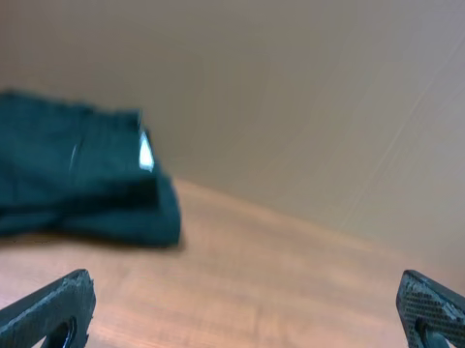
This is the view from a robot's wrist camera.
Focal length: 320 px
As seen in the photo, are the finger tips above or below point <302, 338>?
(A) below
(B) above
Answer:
B
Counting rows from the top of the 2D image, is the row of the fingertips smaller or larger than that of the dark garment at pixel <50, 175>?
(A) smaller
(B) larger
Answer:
B
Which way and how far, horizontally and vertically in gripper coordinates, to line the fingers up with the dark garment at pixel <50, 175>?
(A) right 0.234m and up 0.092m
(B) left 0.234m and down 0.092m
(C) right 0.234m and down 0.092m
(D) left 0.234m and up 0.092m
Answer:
B
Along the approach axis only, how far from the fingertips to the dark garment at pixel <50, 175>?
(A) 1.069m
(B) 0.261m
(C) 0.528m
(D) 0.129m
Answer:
B
